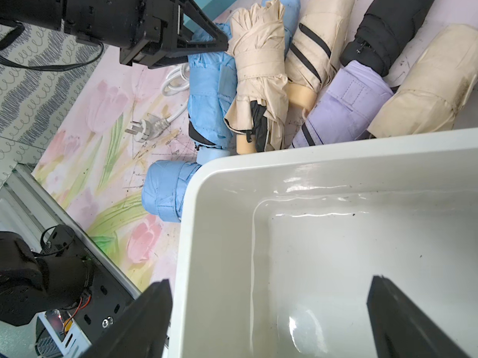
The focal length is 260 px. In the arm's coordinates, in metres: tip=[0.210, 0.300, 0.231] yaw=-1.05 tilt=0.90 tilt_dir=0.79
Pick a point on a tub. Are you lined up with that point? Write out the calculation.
Tub: at (379, 154)
Going straight down, the gripper lands at: (329, 272)
Error right in the image: about 0.052 m
Error up in the image: about 0.070 m
Image right, in the arm's axes = (cos(yaw), sin(yaw)) = (cos(-1.05), sin(-1.05)) = (0.498, -0.867)
Image up, in the arm's axes = (-sin(yaw), cos(yaw)) = (0.867, 0.498)
Move = error right * image right + error up * image up = 0.052 * (0.498, -0.867) + 0.070 * (0.867, 0.498) = (0.087, -0.010) m
Target = tip + move = (0.210, 0.300) + (0.087, -0.010) = (0.297, 0.290) m
Distance to move = sqrt(0.087^2 + (-0.010)^2) = 0.088 m
Lined up (within 0.02 m)? 0.088 >= 0.02, so no
